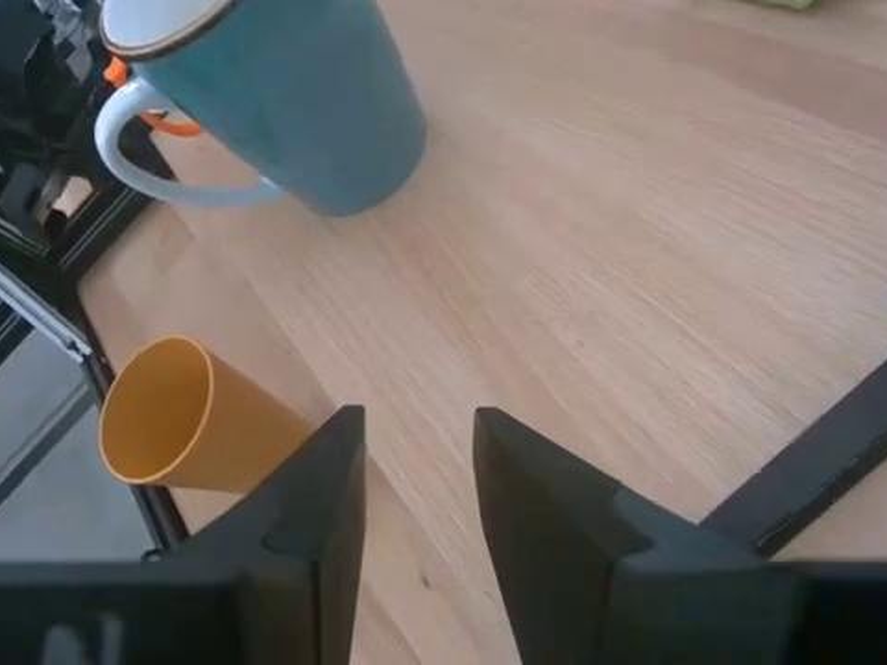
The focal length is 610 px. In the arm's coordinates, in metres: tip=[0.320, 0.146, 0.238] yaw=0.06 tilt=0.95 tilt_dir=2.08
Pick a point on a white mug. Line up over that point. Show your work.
White mug: at (278, 93)
Going straight down, the gripper lands at: (586, 520)
Offset right in the image ≈ -0.068 m
Offset up in the image ≈ 0.143 m
Image right, in the arm's axes = (cos(yaw), sin(yaw)) = (cos(0.06), sin(0.06)) = (0.998, 0.060)
Image up, in the arm's axes = (-sin(yaw), cos(yaw)) = (-0.060, 0.998)
Move = offset right × image right + offset up × image up = -0.068 × (0.998, 0.060) + 0.143 × (-0.060, 0.998) = (-0.076, 0.139) m
Target = tip + move = (0.320, 0.146) + (-0.076, 0.139) = (0.244, 0.285) m
Length of the move = √((-0.076)² + 0.139²) = 0.158 m
Lined up already (within 0.02 m)? 0.158 ≥ 0.02, so no
